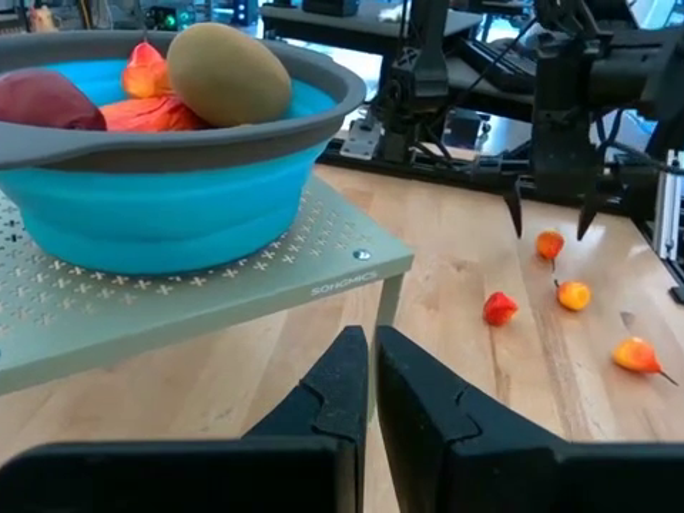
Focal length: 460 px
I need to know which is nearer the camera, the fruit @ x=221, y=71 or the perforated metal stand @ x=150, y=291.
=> the perforated metal stand
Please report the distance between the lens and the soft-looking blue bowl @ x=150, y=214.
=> 16.7 cm
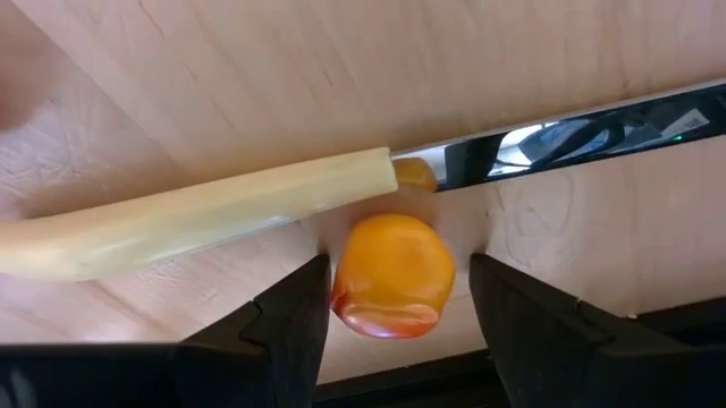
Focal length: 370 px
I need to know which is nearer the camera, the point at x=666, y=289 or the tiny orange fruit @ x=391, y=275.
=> the tiny orange fruit @ x=391, y=275
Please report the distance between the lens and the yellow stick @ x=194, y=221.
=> 7.9 cm
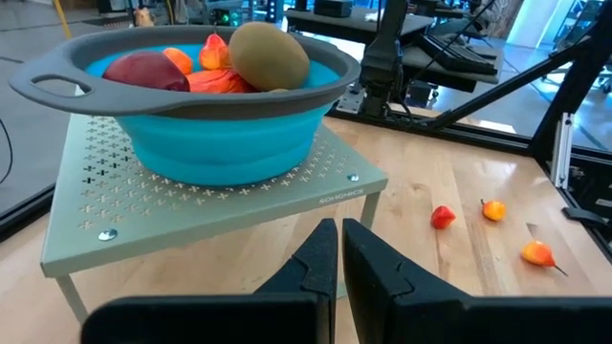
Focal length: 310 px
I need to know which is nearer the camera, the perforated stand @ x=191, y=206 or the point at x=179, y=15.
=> the perforated stand @ x=191, y=206
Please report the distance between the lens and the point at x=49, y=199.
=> 40.1 cm
